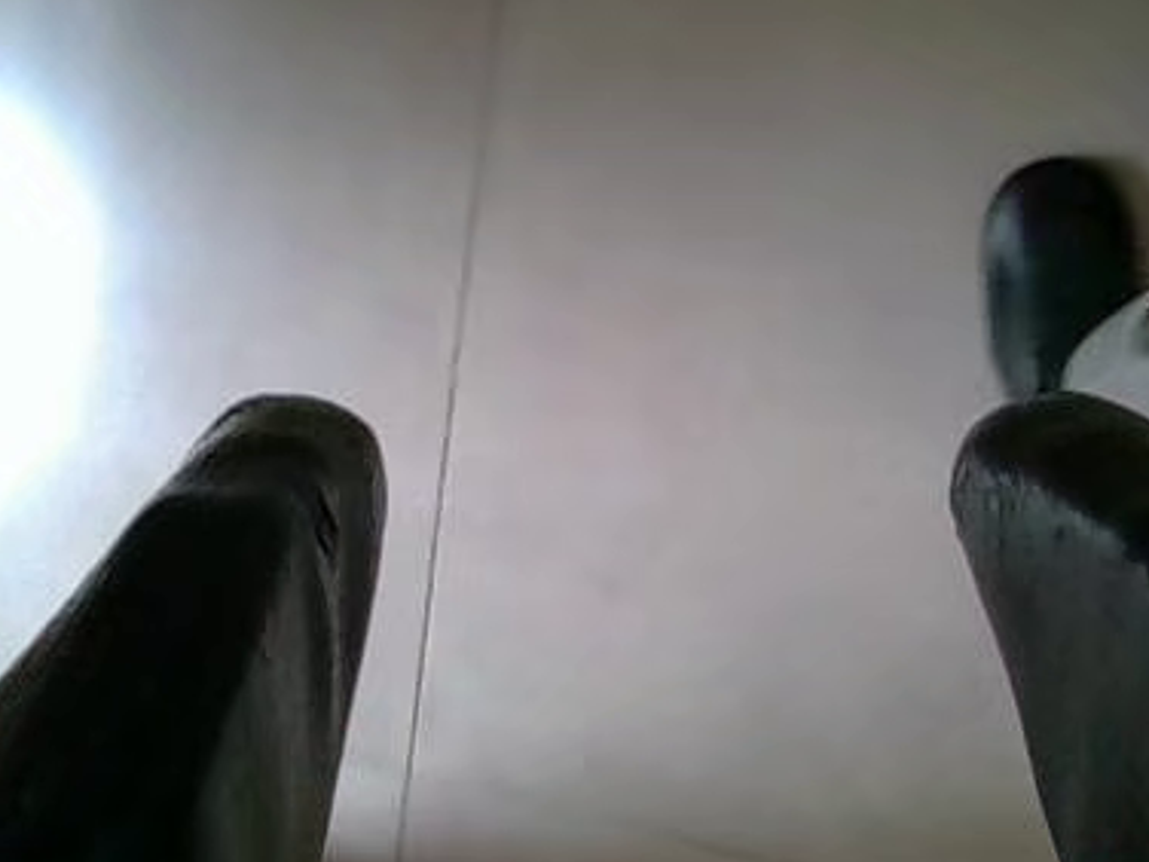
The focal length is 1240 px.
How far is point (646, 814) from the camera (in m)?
0.709
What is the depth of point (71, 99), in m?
0.754
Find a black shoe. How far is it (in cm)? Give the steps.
Location: (1061, 252)
Opposite edges: (986, 284), (1138, 268)
Apparent size = √((1138 − 986)² + (284 − 268)²) = 153 px
True size ≈ 7.7 cm
Depth = focal length × true size / apparent size = 1240 × 7.7 / 153 = 62.4 cm
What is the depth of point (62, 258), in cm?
77.0
